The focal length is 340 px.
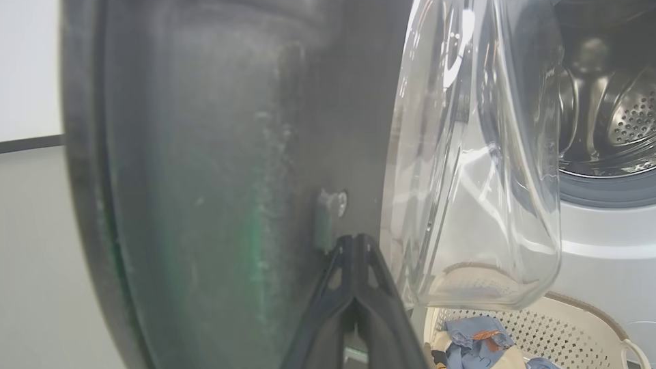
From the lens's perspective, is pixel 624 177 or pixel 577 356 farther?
pixel 577 356

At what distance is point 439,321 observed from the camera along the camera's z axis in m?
0.55

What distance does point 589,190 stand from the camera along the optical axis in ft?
1.48

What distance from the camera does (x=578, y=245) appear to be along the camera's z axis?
0.49 m

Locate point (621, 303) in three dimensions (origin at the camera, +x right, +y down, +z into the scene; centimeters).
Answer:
(46.5, 18.9, 48.0)

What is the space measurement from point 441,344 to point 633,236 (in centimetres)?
33.0

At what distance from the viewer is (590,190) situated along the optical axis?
45.2 centimetres

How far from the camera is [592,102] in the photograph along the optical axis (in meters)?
0.64

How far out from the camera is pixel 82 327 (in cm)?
69.1

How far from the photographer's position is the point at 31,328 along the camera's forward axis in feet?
2.27

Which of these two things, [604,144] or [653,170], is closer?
[653,170]

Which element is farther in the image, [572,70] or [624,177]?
[572,70]

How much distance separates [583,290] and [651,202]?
0.18 meters

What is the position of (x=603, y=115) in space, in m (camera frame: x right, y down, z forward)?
(0.573, -0.144, 0.641)

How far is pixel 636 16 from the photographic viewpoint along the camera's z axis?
488 mm

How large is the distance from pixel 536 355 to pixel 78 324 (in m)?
0.87

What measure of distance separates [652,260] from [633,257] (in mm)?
23
